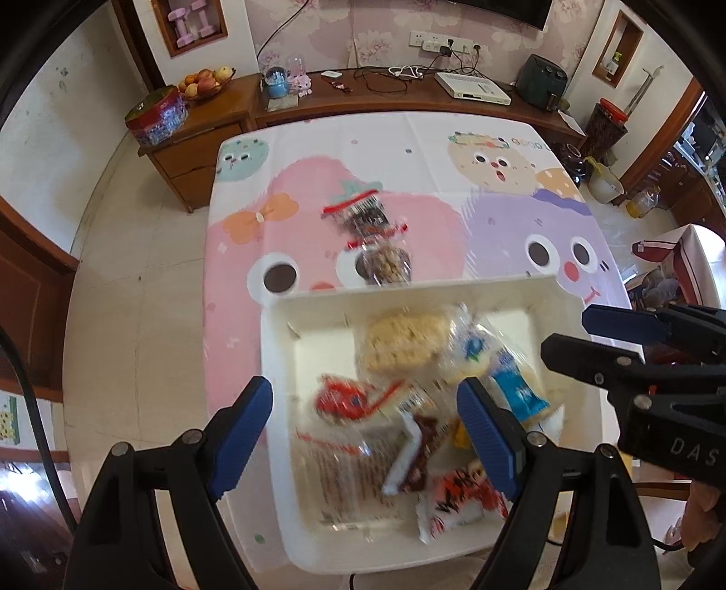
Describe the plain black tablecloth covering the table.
The tablecloth is not plain black; it is white with colourful cartoon characters on it.
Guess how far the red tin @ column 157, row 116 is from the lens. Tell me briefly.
Looks like 0.59 metres.
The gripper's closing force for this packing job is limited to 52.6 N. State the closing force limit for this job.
52.6 N
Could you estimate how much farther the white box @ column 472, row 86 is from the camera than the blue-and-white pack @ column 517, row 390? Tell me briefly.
By about 0.69 metres.
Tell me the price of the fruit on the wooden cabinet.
Can't tell from the photo.
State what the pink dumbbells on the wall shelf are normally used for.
They are normally used for exercise and strength training.
